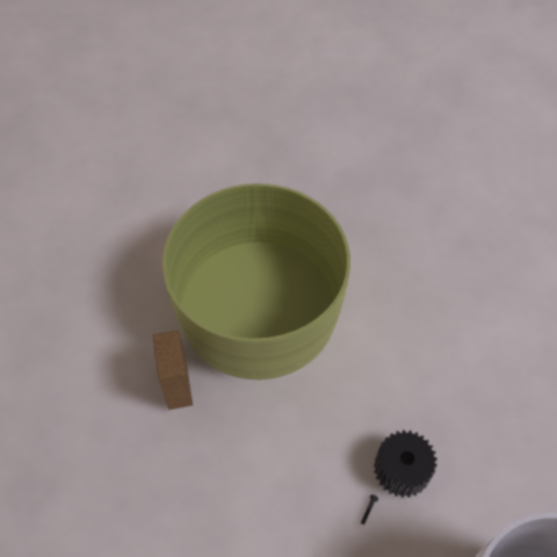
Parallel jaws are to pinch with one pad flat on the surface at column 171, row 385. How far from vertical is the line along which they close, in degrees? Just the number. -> 90
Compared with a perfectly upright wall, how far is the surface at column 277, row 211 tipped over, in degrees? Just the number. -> 3
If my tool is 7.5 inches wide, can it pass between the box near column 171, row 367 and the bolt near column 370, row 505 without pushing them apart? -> no
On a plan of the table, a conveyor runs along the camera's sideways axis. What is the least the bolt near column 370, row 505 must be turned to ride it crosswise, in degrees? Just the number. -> 27
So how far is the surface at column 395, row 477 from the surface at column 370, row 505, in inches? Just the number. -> 1.0
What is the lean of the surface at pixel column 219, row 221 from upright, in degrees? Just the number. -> 3
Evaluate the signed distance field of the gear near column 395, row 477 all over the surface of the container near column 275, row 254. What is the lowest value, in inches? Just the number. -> 2.8
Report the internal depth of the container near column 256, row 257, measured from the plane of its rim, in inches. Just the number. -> 2.4
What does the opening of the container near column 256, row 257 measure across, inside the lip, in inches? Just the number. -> 4.4
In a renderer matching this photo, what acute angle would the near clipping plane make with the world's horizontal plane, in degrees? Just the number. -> 31
